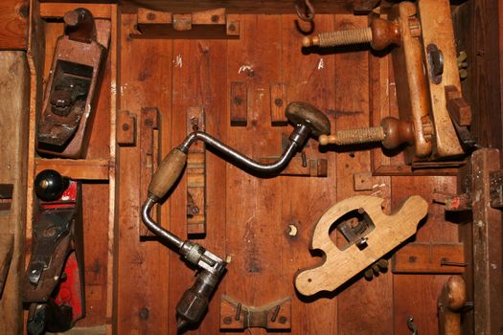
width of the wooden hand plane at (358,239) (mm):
100
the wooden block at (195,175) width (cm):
2.6
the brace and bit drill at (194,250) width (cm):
17.2
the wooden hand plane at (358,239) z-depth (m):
1.122
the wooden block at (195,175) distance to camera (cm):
113.4
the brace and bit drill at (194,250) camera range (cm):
110.8
